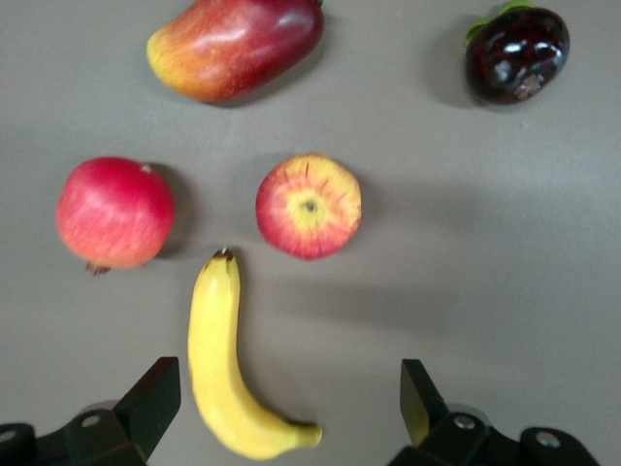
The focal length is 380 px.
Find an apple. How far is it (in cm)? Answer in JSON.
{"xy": [309, 211], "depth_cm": 24.3}
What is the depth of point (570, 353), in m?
0.320
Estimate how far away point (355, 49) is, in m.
0.281
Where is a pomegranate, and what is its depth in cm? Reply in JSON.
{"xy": [114, 209], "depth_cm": 24.1}
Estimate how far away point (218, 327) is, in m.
0.291
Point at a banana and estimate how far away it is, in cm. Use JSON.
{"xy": [246, 427], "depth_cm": 30.9}
